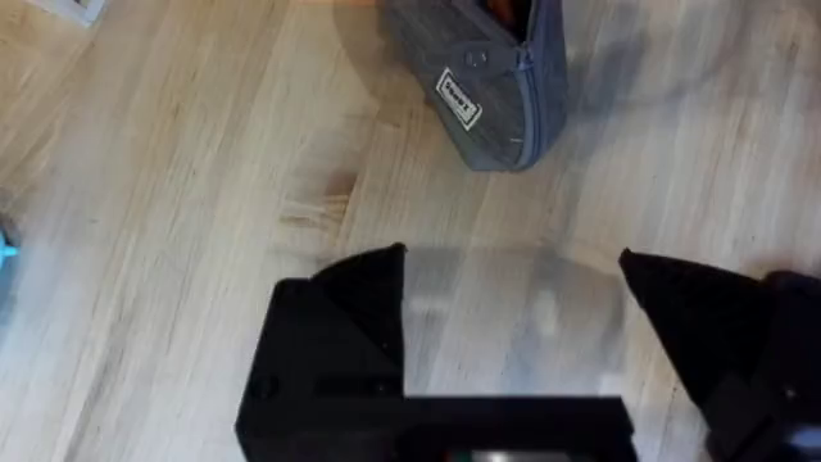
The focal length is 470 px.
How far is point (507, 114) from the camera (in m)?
0.273
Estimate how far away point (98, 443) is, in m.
0.327
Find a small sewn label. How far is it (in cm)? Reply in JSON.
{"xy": [466, 109], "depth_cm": 29.7}
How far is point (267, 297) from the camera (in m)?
0.332
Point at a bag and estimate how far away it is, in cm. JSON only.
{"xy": [489, 68], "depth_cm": 25.8}
